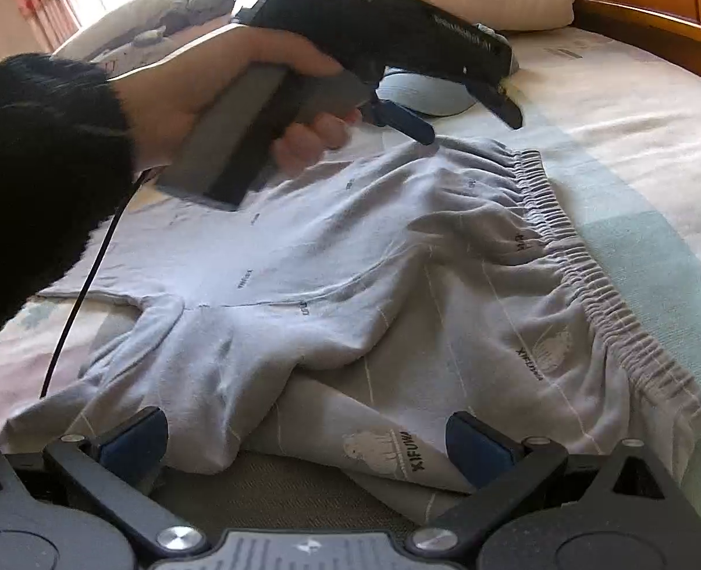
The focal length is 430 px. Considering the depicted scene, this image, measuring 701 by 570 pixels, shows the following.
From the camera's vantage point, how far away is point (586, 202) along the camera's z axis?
0.841 ft

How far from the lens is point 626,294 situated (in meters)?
0.189

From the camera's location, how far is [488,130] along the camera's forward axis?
0.385 meters

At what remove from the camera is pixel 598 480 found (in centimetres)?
6.7

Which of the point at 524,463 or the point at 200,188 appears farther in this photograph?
the point at 200,188

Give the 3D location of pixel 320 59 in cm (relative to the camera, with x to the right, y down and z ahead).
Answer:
(-1.2, -10.8, 18.8)

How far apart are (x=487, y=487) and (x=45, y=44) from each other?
302.3 cm

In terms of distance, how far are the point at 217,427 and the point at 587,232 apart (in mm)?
229

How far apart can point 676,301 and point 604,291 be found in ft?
0.159

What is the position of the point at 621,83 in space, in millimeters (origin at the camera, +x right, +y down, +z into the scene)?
(334, -247, 411)

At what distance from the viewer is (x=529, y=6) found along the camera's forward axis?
615 millimetres

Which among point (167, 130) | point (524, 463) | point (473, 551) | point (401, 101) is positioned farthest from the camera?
point (401, 101)

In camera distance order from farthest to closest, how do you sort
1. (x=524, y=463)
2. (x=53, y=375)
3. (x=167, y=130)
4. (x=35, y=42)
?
(x=35, y=42)
(x=53, y=375)
(x=167, y=130)
(x=524, y=463)

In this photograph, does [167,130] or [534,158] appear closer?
[167,130]

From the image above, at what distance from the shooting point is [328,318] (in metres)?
0.218

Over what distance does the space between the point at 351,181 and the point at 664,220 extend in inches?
9.91

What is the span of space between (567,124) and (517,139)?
6.1 centimetres

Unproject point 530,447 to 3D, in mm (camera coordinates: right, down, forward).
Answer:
(41, 35, 87)

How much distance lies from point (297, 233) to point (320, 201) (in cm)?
4.9

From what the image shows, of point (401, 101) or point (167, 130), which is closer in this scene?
point (167, 130)

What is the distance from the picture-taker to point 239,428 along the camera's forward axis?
17.3 centimetres

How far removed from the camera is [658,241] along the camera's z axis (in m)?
0.208

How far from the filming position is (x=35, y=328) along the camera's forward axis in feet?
1.156
